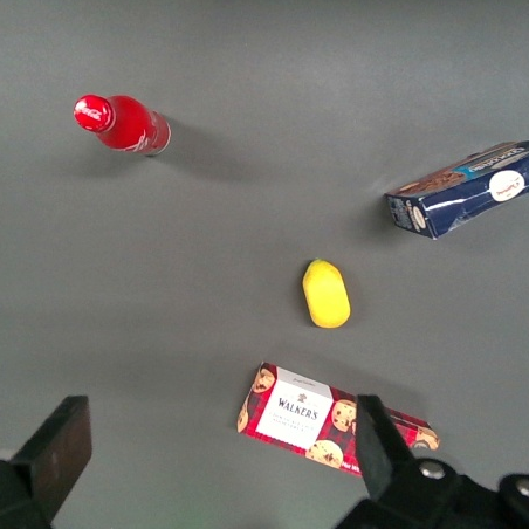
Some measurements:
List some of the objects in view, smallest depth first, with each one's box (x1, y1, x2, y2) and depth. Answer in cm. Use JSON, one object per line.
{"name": "red bottle", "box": [74, 95, 171, 156], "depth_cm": 38.1}
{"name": "yellow lemon", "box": [302, 259, 350, 328], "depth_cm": 50.6}
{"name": "red cookie box", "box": [238, 363, 440, 476], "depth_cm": 53.1}

